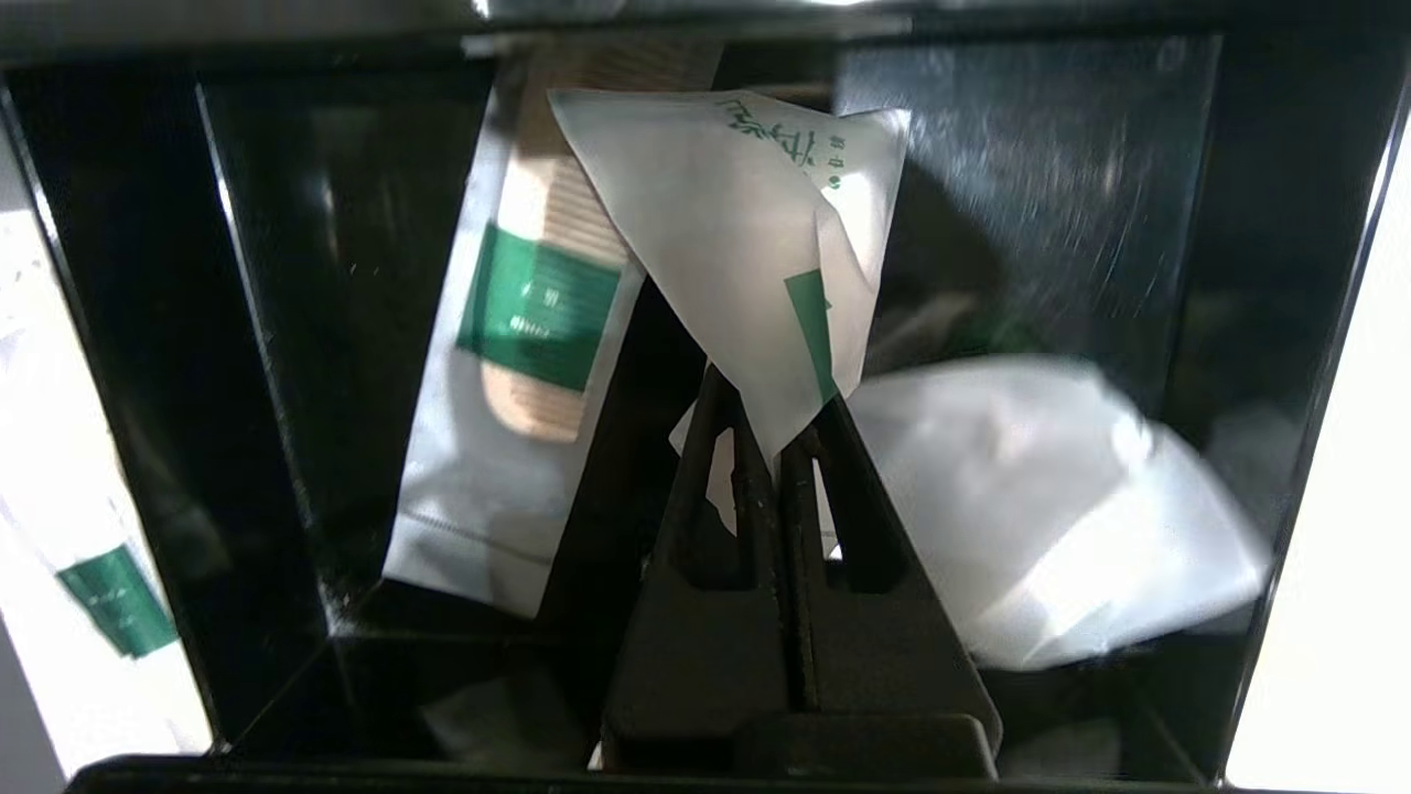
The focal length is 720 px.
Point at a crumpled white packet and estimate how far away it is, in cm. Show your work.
Location: (1058, 508)
Endpoints: (1000, 356), (1137, 642)
Span in the image = √((1137 − 1000)² + (642 − 356)²) = 317 px
Actual span ≈ 5.5 cm
Depth = focal length × actual span / span in the image = 720 × 5.5 / 317 = 12.5 cm
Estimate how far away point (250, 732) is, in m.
0.16
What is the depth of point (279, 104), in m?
0.14
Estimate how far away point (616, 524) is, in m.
0.17
